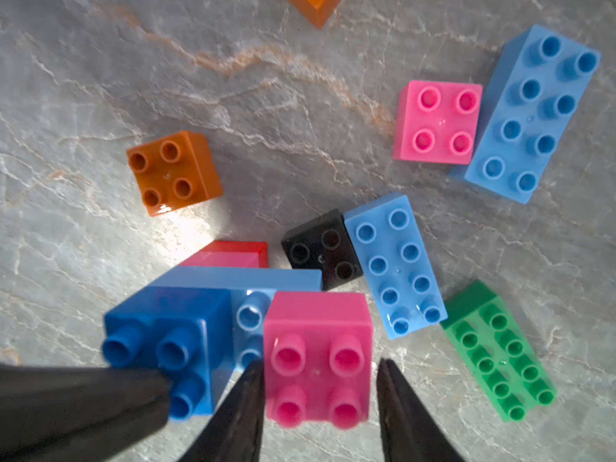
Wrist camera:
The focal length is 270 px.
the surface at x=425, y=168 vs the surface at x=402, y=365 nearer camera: The surface at x=425, y=168.
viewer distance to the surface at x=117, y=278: 6.6 inches.
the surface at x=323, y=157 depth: 5.6 inches.
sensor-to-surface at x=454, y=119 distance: 4.5 inches.
